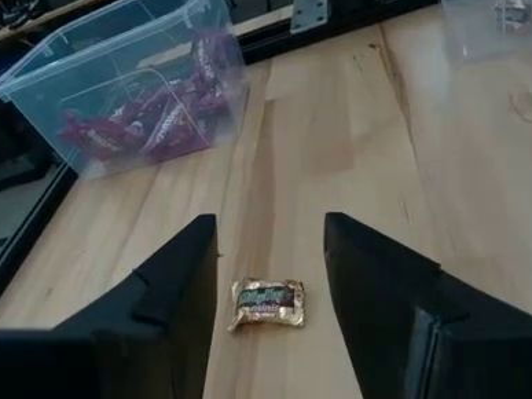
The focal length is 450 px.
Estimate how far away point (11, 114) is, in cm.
265.6
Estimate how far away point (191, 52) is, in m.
0.411
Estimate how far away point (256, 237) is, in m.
0.343
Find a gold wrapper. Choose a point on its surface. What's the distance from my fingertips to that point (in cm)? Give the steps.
Where the fingertips would meet: at (265, 234), depth ≈ 11.0 cm
Gold wrapper: at (268, 302), depth ≈ 27.7 cm
Ahead = object depth − fingertip depth = 27.7 − 11.0 = 16.7 cm
Right of the fingertips ≈ 1.8 cm
Down from the fingertips ≈ 7.1 cm
Straight-line distance = √(ahead² + right² + down²) = √(16.7² + 1.8² + 7.1²) = 18.2 cm
